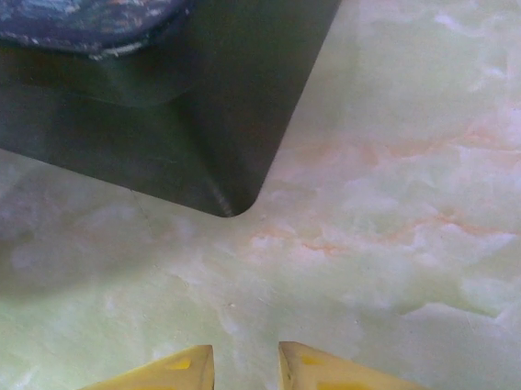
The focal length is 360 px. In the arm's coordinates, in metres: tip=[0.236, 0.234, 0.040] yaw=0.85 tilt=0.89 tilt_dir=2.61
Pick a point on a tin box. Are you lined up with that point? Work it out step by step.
Tin box: at (173, 119)
Where the gripper would land if lowered straight down: (265, 366)
Offset right in the picture ≈ -0.010 m
Offset up in the picture ≈ 0.055 m
Picture right, in the arm's axes = (cos(yaw), sin(yaw)) = (cos(0.85), sin(0.85)) = (0.660, 0.751)
Picture up, in the arm's axes = (-sin(yaw), cos(yaw)) = (-0.751, 0.660)
Move = offset right × picture right + offset up × picture up = -0.010 × (0.660, 0.751) + 0.055 × (-0.751, 0.660) = (-0.048, 0.029) m
Goal = tip + move = (0.236, 0.234) + (-0.048, 0.029) = (0.188, 0.263) m
Length of the move = √((-0.048)² + 0.029²) = 0.056 m
Lined up (within 0.02 m)? 0.056 ≥ 0.02, so no
